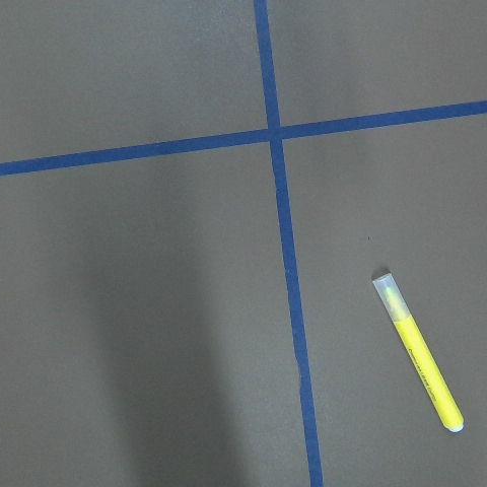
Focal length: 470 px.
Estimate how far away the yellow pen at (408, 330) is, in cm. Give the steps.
Actual size ≈ 13.7 cm
Edges: (380, 273), (458, 432)
Size in pixels = √((458 - 380)² + (432 - 273)²) = 177 px
Distance = focal length · actual size / size in pixels = 470 · 13.7 / 177 = 36.4 cm
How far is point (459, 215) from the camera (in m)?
0.371
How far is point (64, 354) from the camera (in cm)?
38.1
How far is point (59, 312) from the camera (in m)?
0.380
